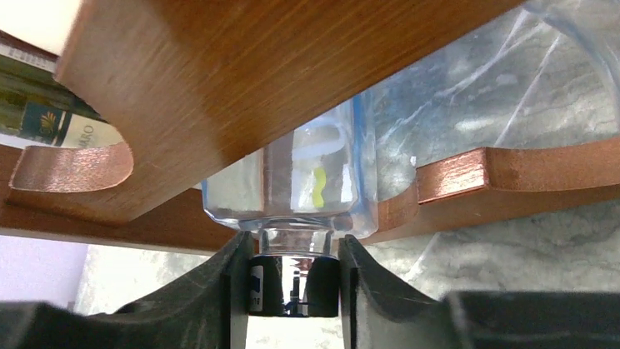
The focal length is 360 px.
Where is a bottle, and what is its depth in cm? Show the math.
Location: (10, 99)
Opposite edges: (25, 137), (44, 60)
Size in the image = √((44 − 25)² + (137 − 60)²) = 79 px
Physical size ≈ 6.9 cm
Depth = focal length × physical size / size in the image = 360 × 6.9 / 79 = 31.4 cm
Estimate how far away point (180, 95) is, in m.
0.061
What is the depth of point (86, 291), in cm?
62.8
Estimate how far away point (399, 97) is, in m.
0.201
